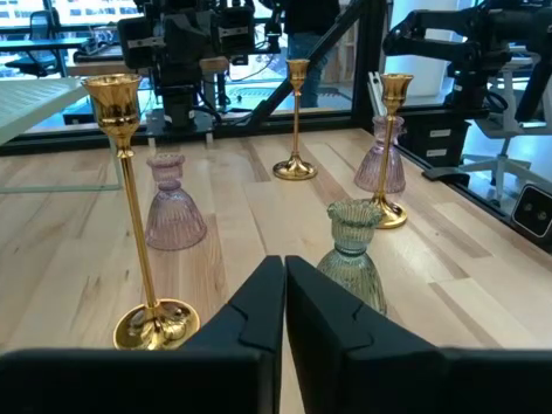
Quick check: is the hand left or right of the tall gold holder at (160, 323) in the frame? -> Right
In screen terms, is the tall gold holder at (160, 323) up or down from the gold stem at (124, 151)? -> Down
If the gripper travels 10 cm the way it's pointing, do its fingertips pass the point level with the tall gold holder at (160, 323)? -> No
